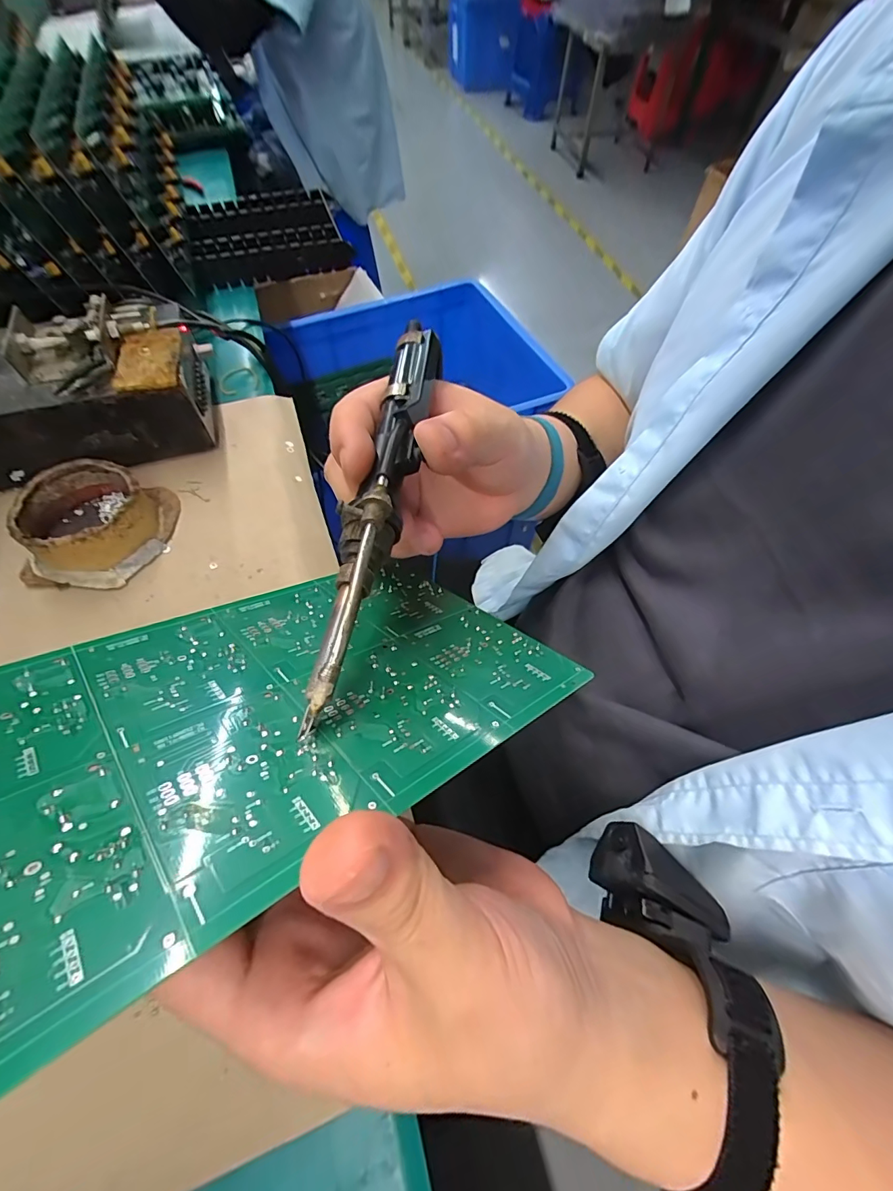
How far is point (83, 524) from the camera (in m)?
0.328
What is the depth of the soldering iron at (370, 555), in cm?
18.3
